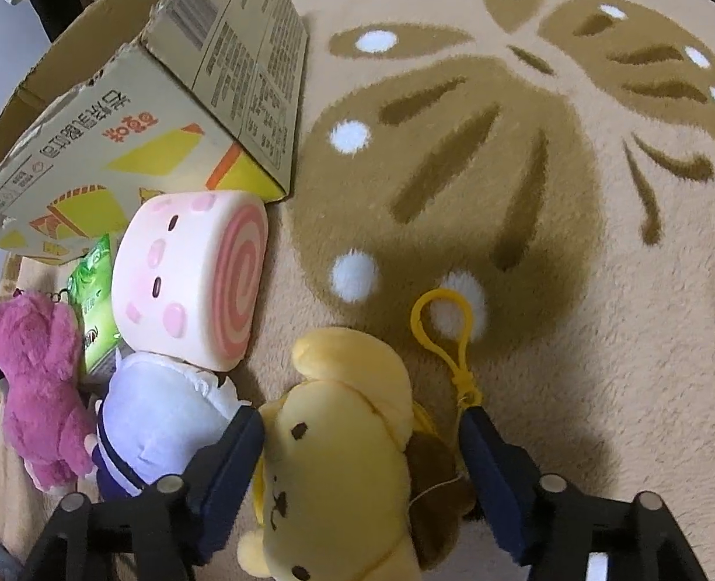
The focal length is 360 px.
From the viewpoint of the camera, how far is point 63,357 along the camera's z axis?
143mm

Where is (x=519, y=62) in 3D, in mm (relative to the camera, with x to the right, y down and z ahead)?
(89, -130, 158)

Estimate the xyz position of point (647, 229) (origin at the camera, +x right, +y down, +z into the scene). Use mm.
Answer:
(126, -30, 118)

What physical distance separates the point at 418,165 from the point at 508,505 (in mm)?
140

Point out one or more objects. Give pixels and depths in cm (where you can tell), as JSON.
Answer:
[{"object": "green packet", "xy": [94, 294], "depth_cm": 16.4}, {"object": "magenta bear", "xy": [41, 388]}, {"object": "pink swirl-roll plush", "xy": [192, 277], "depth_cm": 11.9}, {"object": "yellow dog plush", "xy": [339, 475], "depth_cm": 9.1}, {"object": "lavender plush", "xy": [158, 416], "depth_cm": 11.2}]

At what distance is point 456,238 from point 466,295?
0.081 feet

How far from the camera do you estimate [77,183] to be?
0.128 meters

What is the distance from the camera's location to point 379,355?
0.370ft

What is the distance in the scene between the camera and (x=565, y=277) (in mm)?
126

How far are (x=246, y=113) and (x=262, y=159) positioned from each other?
0.022m

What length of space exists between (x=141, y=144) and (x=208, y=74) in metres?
0.039

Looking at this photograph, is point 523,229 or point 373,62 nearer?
point 523,229

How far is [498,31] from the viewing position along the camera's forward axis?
16.9 cm

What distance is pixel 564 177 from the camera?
5.33 inches

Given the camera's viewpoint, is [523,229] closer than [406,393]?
No

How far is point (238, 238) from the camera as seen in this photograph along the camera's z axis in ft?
0.447

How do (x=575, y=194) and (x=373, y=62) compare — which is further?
(x=373, y=62)

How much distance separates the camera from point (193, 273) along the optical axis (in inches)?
4.67
